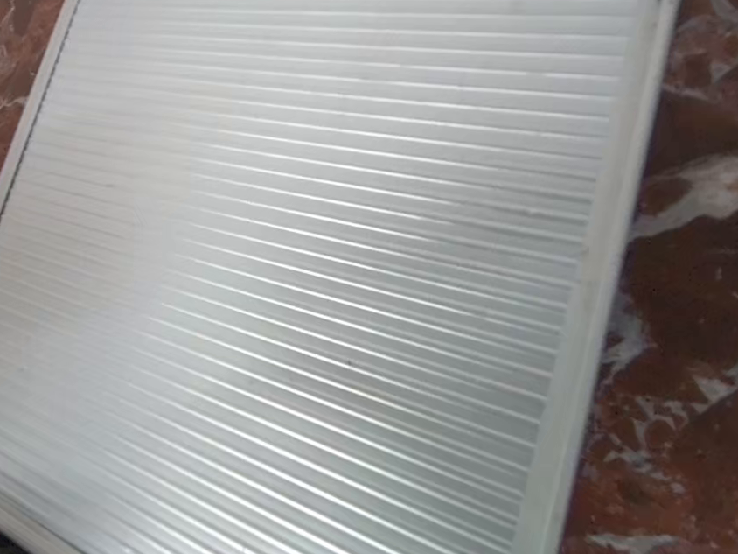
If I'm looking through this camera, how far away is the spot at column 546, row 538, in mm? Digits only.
142
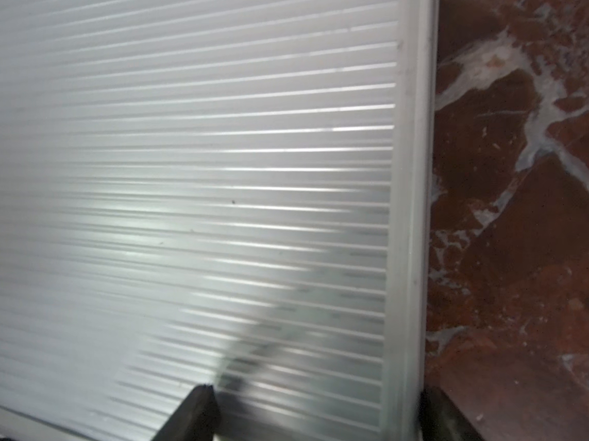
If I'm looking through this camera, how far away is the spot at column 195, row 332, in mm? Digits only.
104
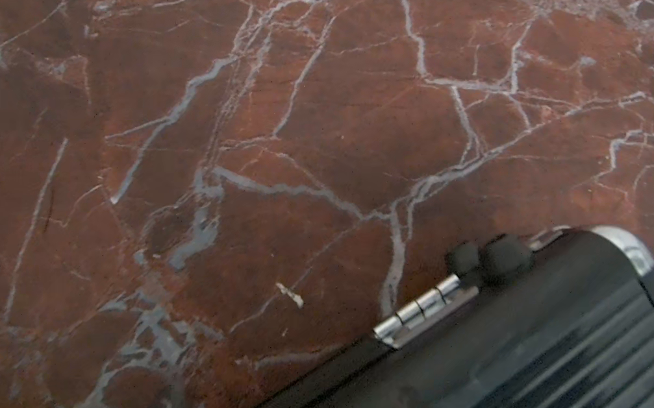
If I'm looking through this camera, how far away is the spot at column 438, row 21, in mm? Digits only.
201
